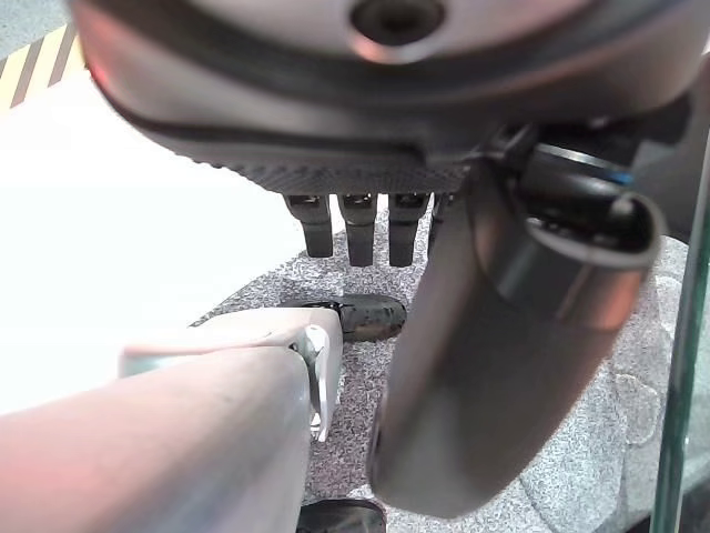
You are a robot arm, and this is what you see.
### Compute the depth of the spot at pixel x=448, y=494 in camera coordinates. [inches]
Approximately 3.3 inches.

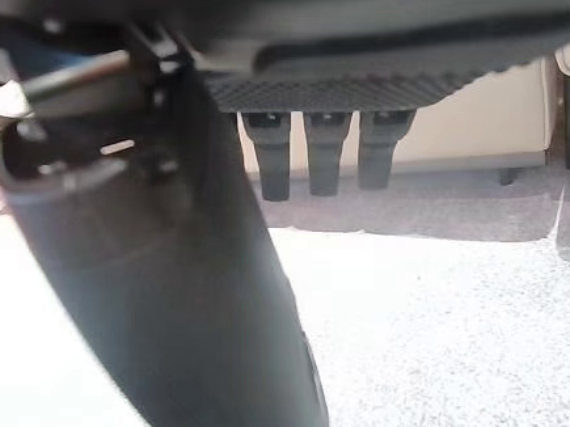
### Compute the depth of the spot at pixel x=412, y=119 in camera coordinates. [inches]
Approximately 4.4 inches.

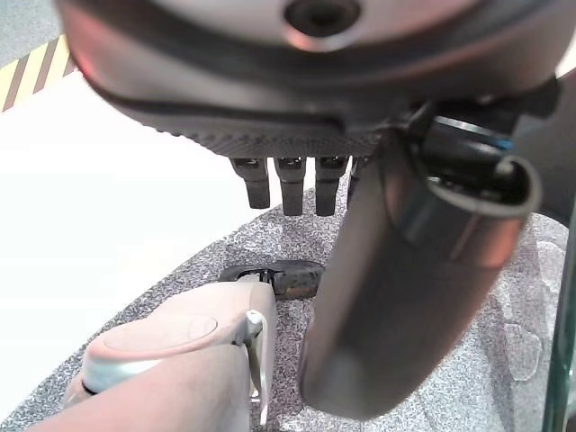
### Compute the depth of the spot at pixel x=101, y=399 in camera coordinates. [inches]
Approximately 4.3 inches.

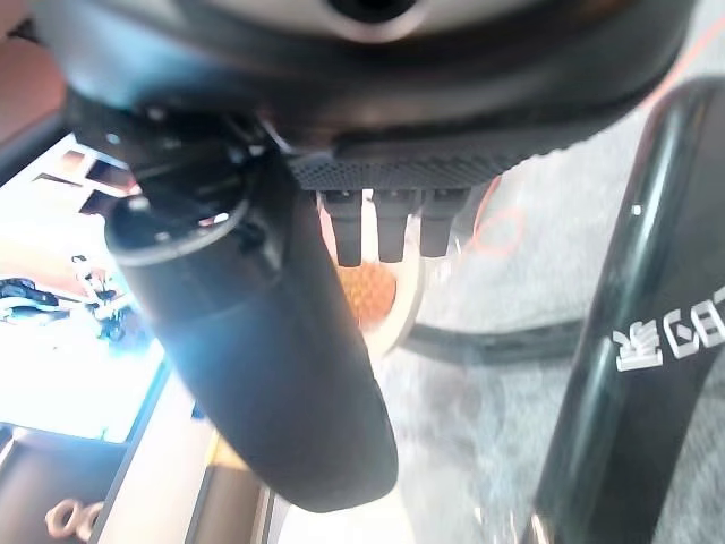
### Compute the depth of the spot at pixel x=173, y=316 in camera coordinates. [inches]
Approximately 2.0 inches.

